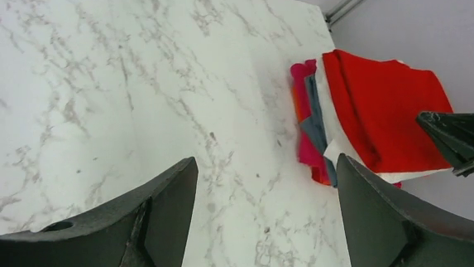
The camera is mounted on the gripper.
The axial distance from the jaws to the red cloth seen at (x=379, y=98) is 28 centimeters.
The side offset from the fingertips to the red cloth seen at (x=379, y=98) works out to 18 centimeters to the right.
